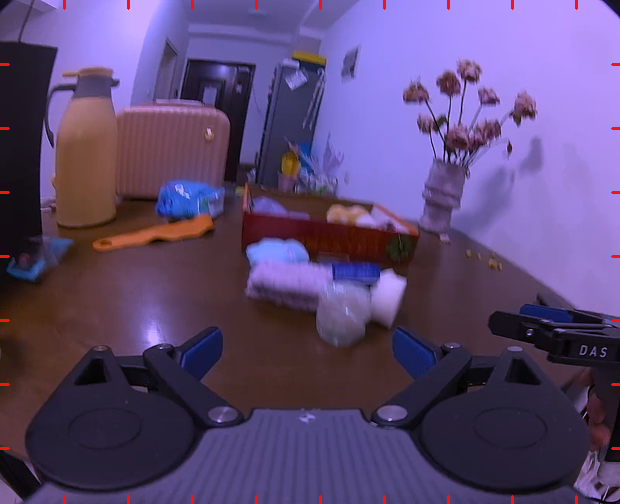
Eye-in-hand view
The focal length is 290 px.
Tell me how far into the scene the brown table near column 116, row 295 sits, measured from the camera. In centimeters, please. 28.4 centimeters
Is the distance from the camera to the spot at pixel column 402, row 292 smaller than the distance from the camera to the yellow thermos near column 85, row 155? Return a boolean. True
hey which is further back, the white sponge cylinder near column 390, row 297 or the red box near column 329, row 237 The red box
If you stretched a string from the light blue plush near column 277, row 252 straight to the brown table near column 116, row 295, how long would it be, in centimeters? 22.1 centimeters
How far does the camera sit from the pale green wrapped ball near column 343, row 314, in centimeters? 27.9 centimeters
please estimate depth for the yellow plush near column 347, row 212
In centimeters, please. 64.5 centimeters
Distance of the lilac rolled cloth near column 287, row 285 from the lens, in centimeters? 32.7 centimeters
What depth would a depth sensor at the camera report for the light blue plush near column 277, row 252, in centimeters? 39.9 centimeters
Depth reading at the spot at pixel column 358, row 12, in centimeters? 194.7 centimeters
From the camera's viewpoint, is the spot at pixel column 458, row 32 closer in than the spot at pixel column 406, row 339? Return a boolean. False
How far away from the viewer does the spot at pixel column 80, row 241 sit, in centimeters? 37.8 centimeters
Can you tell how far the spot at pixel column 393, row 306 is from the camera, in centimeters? 31.3 centimeters
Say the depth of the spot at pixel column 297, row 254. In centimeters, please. 40.5 centimeters
